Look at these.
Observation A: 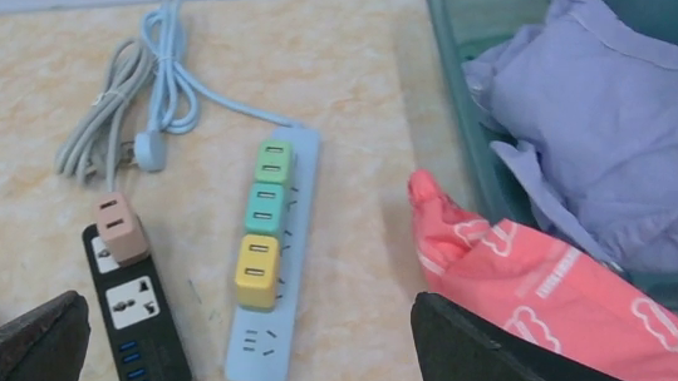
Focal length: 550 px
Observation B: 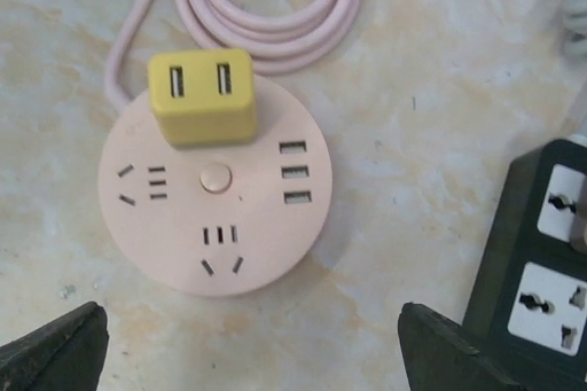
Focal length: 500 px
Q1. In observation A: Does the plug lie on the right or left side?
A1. left

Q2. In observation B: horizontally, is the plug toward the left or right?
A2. left

